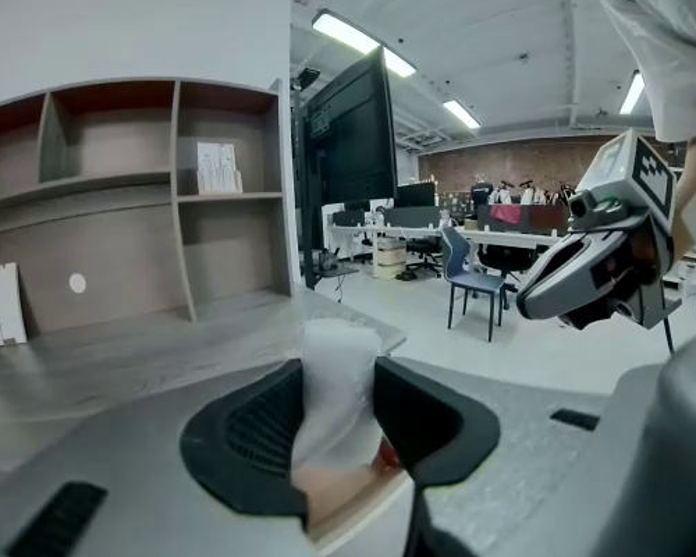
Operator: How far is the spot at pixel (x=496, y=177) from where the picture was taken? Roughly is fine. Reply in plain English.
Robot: I'd say 382 cm.
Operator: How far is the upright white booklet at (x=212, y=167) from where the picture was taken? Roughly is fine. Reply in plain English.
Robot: I'd say 39 cm.
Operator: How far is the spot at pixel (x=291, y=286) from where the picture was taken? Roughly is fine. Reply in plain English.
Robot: I'd say 56 cm.
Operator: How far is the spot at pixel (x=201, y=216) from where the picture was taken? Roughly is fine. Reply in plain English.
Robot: I'd say 47 cm.
